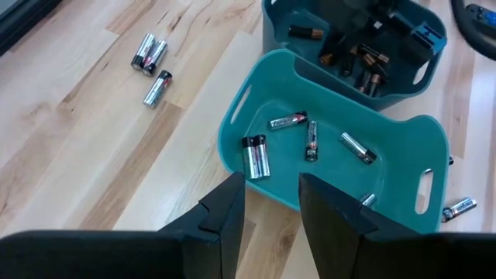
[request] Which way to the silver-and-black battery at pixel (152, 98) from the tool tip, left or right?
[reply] Should be left.
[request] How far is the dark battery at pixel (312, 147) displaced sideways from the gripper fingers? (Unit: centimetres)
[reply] 6.2 centimetres to the right to line up with the dark battery at pixel (312, 147).
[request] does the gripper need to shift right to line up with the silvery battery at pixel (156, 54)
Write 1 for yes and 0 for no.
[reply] 0
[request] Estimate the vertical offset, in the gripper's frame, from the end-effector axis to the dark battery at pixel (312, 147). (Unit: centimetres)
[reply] The TCP, moving up or down in the gripper's own frame to center on the dark battery at pixel (312, 147), needs to go 5.1 centimetres down.
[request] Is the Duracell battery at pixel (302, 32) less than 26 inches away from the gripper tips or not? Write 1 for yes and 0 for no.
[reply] 1
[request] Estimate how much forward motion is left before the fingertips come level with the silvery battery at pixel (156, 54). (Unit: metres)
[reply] About 0.234 metres along the axis.
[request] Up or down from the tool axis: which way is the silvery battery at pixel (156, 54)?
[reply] In the gripper's own frame, pointing straight at the silvery battery at pixel (156, 54) requires the gripper to move up.
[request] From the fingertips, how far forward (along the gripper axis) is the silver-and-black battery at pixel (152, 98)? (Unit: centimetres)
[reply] 19.7 centimetres along the approach axis.
